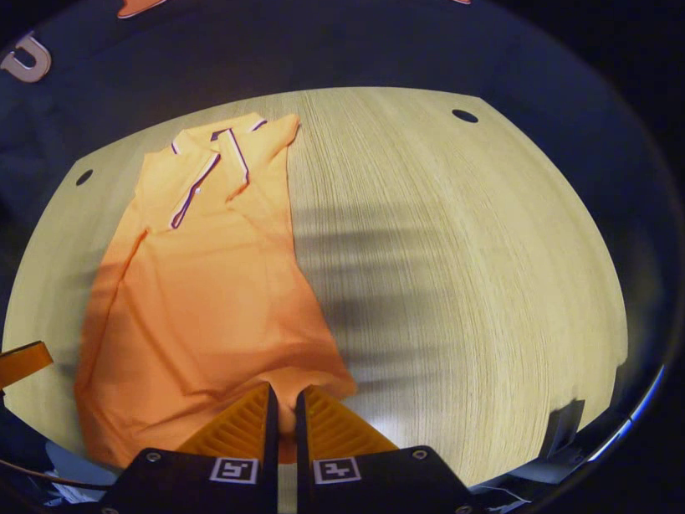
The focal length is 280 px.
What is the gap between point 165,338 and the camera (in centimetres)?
20.0

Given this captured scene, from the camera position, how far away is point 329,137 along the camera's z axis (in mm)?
363

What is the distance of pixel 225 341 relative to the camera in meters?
0.205

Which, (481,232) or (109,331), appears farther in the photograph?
(481,232)

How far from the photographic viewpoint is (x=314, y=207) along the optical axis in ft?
0.950

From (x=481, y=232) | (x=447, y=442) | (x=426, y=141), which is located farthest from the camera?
(x=426, y=141)

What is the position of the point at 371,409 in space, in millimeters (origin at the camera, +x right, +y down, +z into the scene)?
(31, 136, 184)

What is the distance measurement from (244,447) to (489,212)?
34.5 cm

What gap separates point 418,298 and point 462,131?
36.5cm

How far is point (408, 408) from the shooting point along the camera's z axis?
7.27 inches

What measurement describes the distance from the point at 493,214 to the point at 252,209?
0.288 metres

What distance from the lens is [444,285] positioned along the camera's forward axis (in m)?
0.243

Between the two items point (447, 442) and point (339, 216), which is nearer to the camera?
point (447, 442)

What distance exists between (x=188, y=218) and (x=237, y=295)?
13.4cm

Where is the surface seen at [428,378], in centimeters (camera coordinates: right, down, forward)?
(7.9, 11.2, 19.8)

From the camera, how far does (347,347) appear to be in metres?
0.212

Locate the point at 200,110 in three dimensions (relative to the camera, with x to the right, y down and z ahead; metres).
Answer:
(-0.289, -0.387, 0.456)

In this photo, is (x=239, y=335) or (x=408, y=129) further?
(x=408, y=129)

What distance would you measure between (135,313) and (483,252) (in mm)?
376

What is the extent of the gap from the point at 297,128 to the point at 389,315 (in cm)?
34.3

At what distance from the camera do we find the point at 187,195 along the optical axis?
11.39 inches

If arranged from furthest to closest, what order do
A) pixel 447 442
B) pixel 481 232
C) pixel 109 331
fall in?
pixel 481 232
pixel 109 331
pixel 447 442

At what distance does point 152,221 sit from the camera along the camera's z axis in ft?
0.882
